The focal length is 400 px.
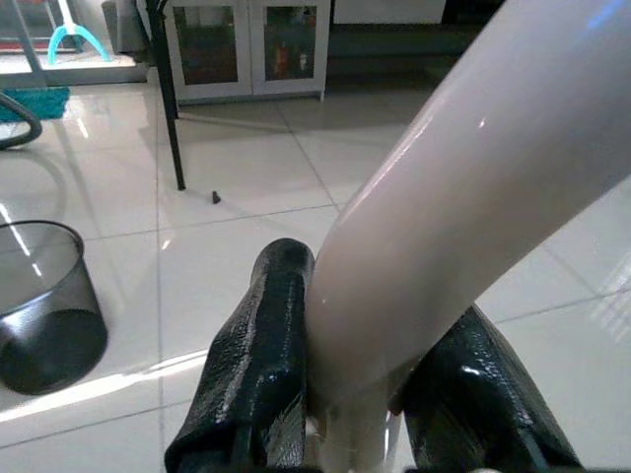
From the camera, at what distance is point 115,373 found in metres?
0.795

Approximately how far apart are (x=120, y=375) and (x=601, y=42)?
35.64 inches

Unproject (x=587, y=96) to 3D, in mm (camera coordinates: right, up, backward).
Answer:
(43, 22, -64)

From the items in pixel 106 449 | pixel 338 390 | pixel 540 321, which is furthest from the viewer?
pixel 540 321

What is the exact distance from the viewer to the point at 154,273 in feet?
3.256

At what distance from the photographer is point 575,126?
68 mm

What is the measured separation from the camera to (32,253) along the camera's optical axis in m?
0.752

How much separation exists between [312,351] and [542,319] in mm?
1033

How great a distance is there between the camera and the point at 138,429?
2.368 ft

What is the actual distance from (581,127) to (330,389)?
61mm

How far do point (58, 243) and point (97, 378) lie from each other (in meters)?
0.275

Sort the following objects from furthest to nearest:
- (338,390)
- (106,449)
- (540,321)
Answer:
(540,321), (106,449), (338,390)

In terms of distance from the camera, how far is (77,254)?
737 millimetres

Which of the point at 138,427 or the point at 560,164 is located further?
the point at 138,427

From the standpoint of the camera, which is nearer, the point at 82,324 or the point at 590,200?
the point at 590,200

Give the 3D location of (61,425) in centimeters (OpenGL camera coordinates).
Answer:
(-45.9, -34.5, -72.3)

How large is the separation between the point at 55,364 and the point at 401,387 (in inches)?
33.44

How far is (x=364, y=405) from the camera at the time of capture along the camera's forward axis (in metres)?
0.068

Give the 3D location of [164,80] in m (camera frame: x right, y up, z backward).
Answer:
(-0.406, 0.410, -1.066)

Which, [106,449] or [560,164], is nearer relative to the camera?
[560,164]

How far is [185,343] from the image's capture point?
851 mm

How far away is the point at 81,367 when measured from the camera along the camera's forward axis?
2.546ft
